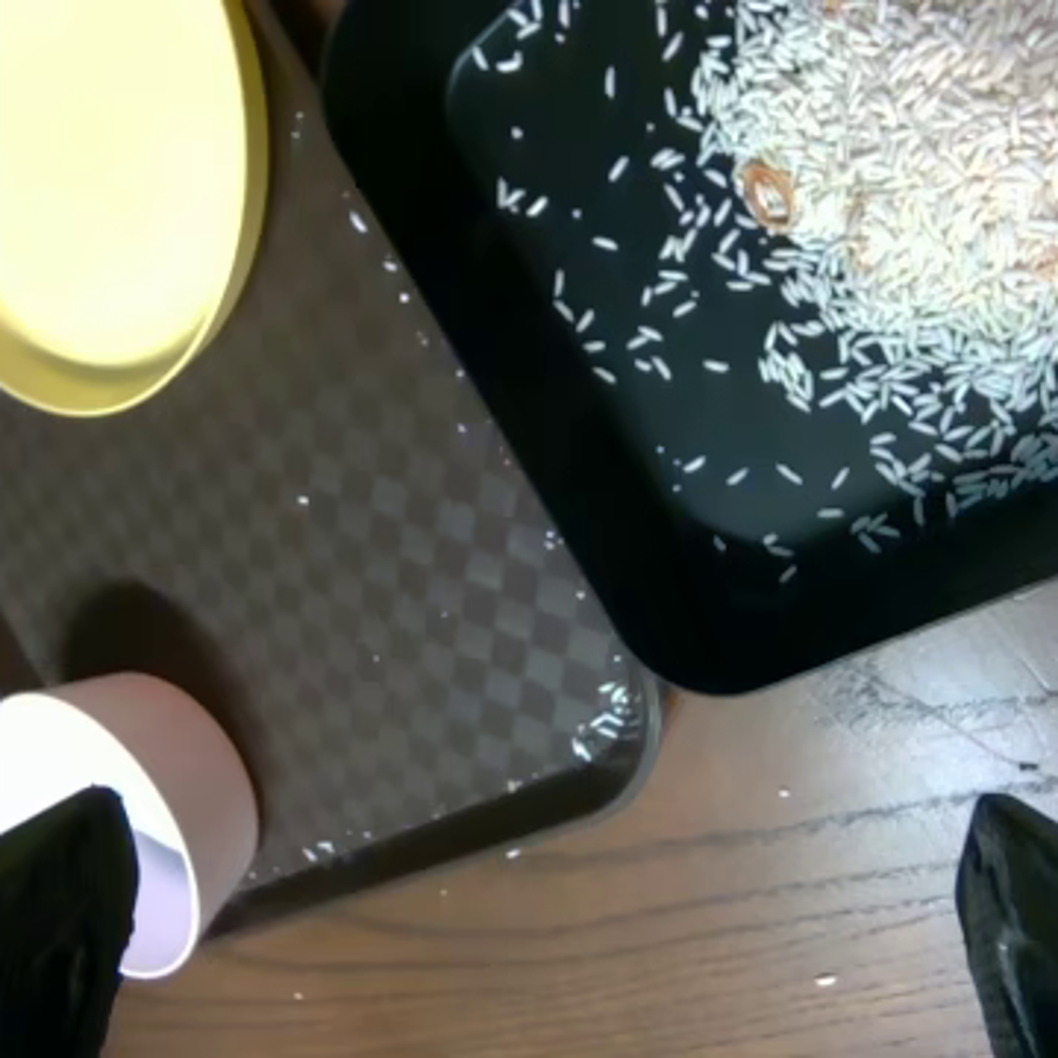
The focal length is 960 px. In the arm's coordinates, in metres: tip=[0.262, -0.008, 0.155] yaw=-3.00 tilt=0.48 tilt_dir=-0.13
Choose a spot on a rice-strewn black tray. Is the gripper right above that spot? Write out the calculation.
Rice-strewn black tray: at (730, 627)
Spot straight below the gripper: (838, 490)
Error right in the image ≈ -0.023 m
Error up in the image ≈ -0.038 m
Image right, in the arm's axes = (cos(yaw), sin(yaw)) = (cos(-3.00), sin(-3.00)) = (-0.990, -0.141)
Image up, in the arm's axes = (-sin(yaw), cos(yaw)) = (0.141, -0.990)
Move = error right * image right + error up * image up = -0.023 * (-0.990, -0.141) + (-0.038) * (0.141, -0.990) = (0.017, 0.041) m
Goal = tip + move = (0.262, -0.008) + (0.017, 0.041) = (0.279, 0.033) m
Length of the move = sqrt(0.017^2 + 0.041^2) = 0.044 m
Lined up (within 0.02 m)? 0.044 >= 0.02, so no
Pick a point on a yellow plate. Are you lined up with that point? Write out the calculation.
Yellow plate: at (63, 121)
Spot straight below the gripper: (838, 490)
Error right in the image ≈ -0.261 m
Error up in the image ≈ 0.095 m
Image right, in the arm's axes = (cos(yaw), sin(yaw)) = (cos(-3.00), sin(-3.00)) = (-0.990, -0.141)
Image up, in the arm's axes = (-sin(yaw), cos(yaw)) = (0.141, -0.990)
Move = error right * image right + error up * image up = -0.261 * (-0.990, -0.141) + 0.095 * (0.141, -0.990) = (0.272, -0.057) m
Goal = tip + move = (0.262, -0.008) + (0.272, -0.057) = (0.534, -0.065) m
Length of the move = sqrt(0.272^2 + (-0.057)^2) = 0.278 m
Lined up (within 0.02 m)? 0.278 >= 0.02, so no
